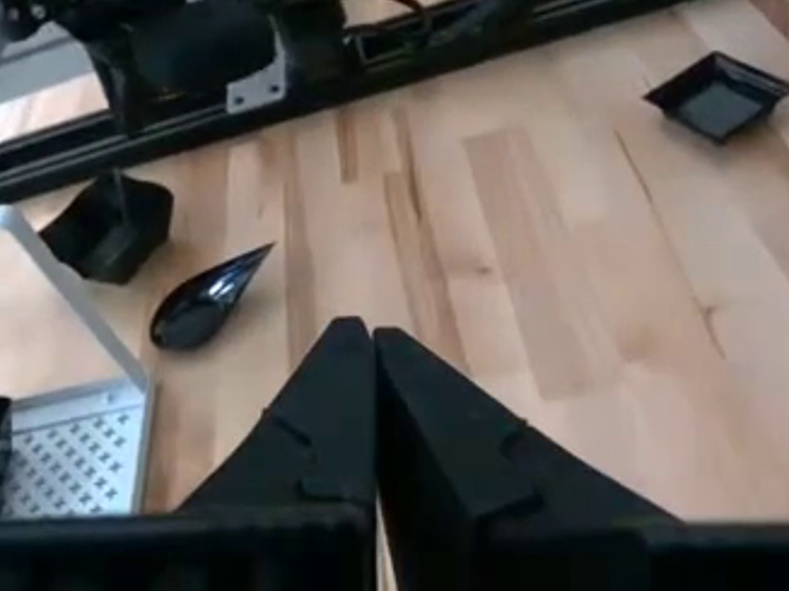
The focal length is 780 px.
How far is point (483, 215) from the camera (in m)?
0.482
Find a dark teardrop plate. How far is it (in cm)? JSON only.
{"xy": [191, 314], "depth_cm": 48.3}
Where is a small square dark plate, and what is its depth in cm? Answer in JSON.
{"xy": [722, 95], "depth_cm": 47.8}
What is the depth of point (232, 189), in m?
0.581
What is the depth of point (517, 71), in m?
0.572
